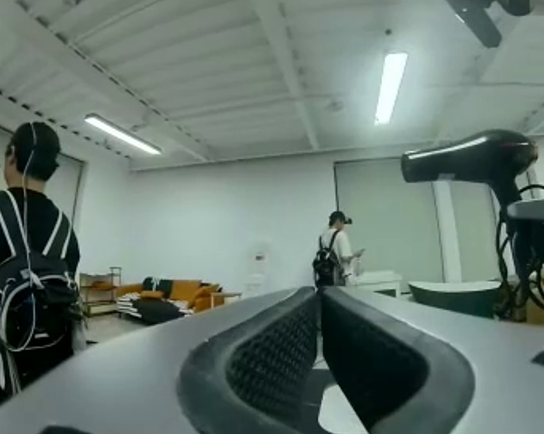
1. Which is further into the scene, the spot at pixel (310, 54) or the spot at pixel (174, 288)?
The spot at pixel (174, 288).
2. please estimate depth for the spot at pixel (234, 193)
396 centimeters.
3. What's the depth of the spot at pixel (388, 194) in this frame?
340 centimeters.
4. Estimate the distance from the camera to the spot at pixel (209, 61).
191 centimeters.
